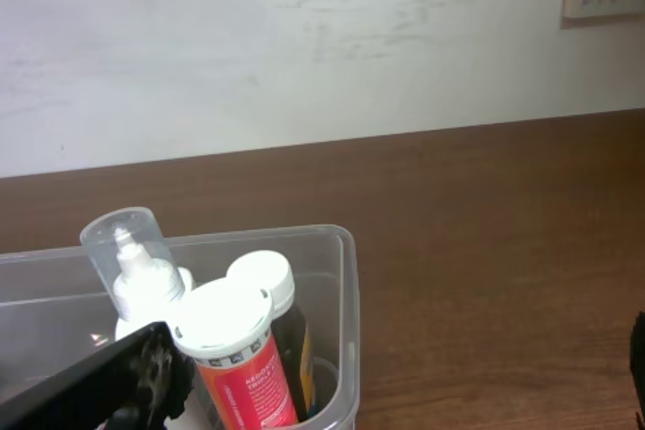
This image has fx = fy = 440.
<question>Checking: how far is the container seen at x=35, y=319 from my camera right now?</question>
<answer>0.273 metres</answer>
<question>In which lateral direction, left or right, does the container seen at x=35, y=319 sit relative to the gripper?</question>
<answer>left</answer>
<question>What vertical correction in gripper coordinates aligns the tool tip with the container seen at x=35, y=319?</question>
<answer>down 0.119 metres</answer>
